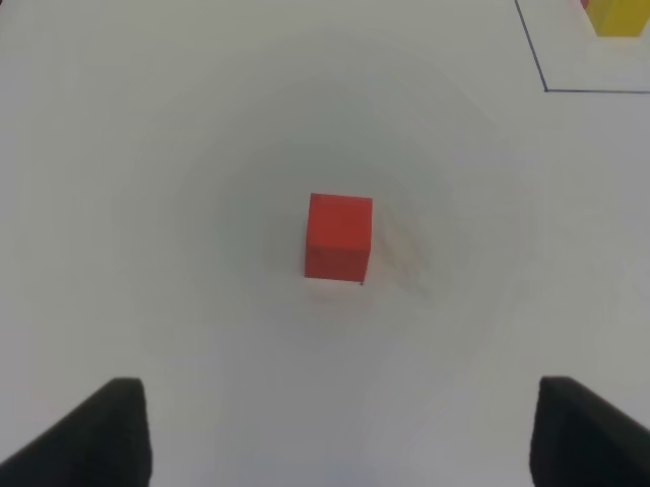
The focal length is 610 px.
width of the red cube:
3.7 cm
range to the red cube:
35.4 cm
